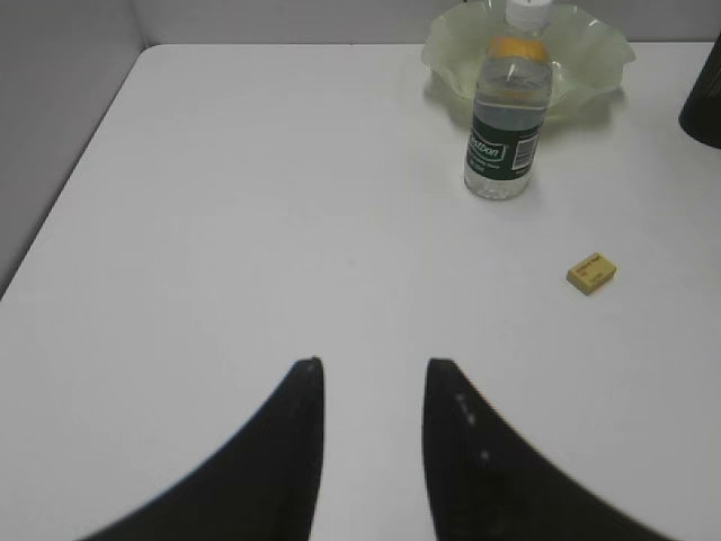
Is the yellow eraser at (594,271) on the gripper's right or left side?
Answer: Pretty sure it's right.
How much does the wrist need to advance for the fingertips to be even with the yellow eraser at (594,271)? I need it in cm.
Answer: 29.7 centimetres from the fingertips.
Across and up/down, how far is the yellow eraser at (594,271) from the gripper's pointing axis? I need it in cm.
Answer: The gripper should go 17.6 centimetres to the right and 9.6 centimetres down.
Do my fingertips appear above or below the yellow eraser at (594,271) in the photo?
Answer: The fingertips appear below the yellow eraser at (594,271) in the photo.
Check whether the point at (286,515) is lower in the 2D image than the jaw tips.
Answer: Yes.
